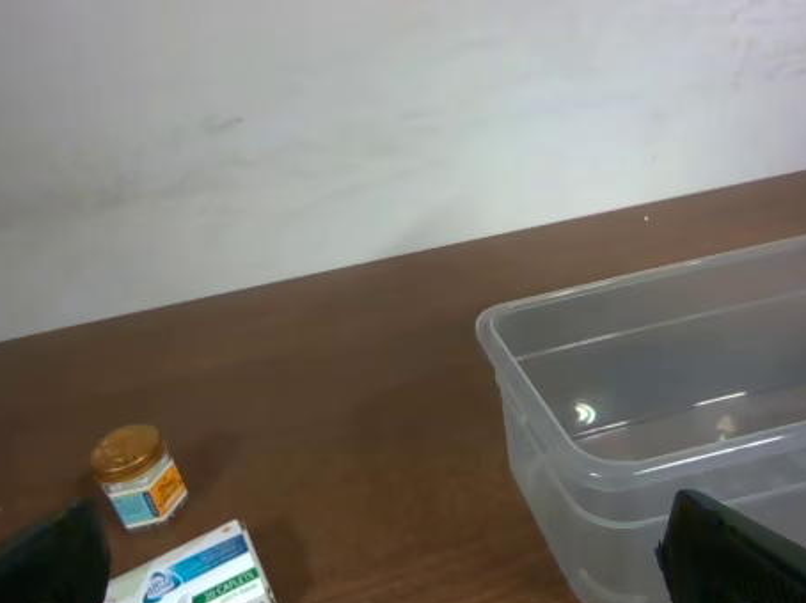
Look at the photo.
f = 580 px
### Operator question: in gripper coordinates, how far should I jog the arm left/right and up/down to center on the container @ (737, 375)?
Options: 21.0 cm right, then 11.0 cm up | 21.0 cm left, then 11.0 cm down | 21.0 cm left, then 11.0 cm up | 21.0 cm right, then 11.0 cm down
21.0 cm right, then 11.0 cm down

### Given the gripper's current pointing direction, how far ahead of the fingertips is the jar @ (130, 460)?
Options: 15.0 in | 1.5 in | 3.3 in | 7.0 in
7.0 in

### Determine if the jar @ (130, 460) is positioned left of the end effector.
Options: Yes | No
Yes

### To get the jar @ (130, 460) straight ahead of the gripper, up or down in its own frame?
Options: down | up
down

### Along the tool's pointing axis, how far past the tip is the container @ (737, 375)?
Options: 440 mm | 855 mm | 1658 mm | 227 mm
227 mm

